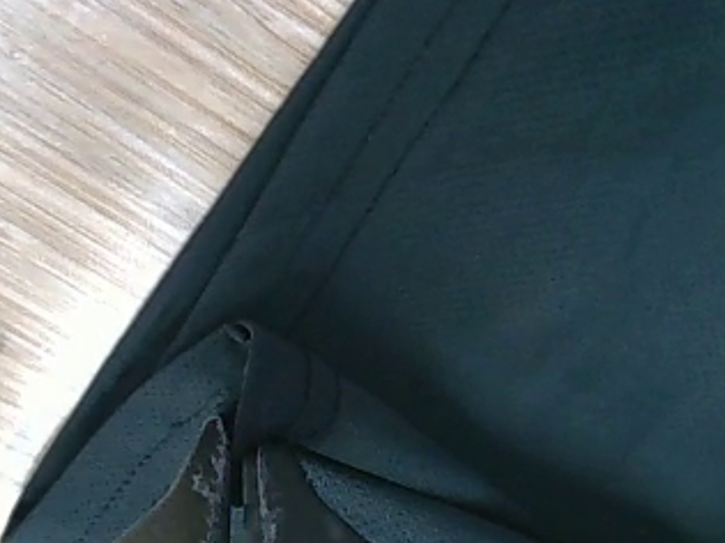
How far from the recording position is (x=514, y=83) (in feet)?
0.477

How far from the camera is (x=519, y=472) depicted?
182 millimetres

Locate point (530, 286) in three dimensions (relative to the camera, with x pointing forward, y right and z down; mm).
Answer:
(161, 29, 3)

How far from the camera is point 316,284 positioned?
0.535 ft

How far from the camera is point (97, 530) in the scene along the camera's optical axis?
0.618 feet

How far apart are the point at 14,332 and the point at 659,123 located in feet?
0.391

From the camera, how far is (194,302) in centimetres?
16.3

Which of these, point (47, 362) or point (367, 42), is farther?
point (47, 362)

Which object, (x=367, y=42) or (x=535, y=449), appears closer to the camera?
(x=367, y=42)

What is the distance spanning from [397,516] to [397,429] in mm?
17

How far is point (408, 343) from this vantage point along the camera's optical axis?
0.169m

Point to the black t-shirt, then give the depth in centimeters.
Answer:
[631,173], 15.2 centimeters

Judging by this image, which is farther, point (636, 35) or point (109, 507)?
point (109, 507)

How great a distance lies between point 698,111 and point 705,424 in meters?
0.061

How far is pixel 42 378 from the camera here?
173 mm

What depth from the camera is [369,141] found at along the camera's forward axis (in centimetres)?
15.0

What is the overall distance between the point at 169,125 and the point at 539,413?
0.287 ft

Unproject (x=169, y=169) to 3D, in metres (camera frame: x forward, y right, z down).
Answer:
(0.150, -0.032, -0.017)
